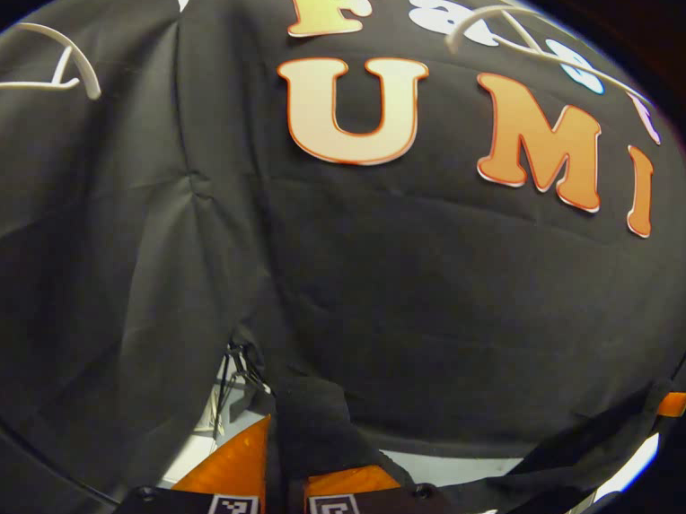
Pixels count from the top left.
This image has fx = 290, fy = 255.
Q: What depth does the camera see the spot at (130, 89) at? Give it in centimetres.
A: about 47 centimetres
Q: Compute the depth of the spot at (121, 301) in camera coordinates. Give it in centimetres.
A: about 52 centimetres
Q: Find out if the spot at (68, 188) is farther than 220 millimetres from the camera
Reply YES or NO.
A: YES
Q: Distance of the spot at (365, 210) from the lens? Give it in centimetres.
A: about 70 centimetres
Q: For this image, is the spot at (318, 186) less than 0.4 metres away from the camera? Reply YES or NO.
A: NO
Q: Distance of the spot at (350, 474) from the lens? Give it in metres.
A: about 0.08 metres
